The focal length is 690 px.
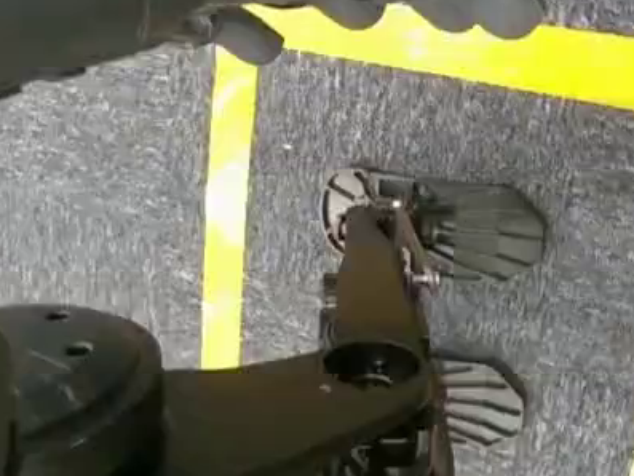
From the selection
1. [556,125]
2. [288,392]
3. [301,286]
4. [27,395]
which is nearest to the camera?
[27,395]

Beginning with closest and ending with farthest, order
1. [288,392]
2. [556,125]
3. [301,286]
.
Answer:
1. [288,392]
2. [556,125]
3. [301,286]

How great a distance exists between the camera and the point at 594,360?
0.590 m

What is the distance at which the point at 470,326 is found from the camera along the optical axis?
64.1 centimetres

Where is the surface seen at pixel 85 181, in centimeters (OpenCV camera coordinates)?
(-28.5, -7.1, 87.3)

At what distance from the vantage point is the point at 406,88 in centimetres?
61.4

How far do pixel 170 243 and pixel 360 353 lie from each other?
53.5 cm

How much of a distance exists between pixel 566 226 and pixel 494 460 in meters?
0.253

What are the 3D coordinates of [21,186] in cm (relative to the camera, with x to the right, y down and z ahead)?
(-38.9, -6.9, 93.8)

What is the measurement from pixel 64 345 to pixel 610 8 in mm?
466

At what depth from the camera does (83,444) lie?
200mm

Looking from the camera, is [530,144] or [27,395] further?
[530,144]

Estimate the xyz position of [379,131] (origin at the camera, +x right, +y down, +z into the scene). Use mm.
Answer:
(59, -100, 640)

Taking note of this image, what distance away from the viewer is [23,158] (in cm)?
92.1

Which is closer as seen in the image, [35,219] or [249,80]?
[249,80]

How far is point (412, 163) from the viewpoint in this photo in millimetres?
631

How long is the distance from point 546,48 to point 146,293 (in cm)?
56.4

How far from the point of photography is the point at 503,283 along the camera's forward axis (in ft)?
2.015

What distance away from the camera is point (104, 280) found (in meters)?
0.904

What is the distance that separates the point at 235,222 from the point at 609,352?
40.8 centimetres

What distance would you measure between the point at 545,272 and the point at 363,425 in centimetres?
37.7

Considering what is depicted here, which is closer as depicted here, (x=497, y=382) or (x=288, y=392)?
(x=288, y=392)

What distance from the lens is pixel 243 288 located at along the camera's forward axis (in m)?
0.788
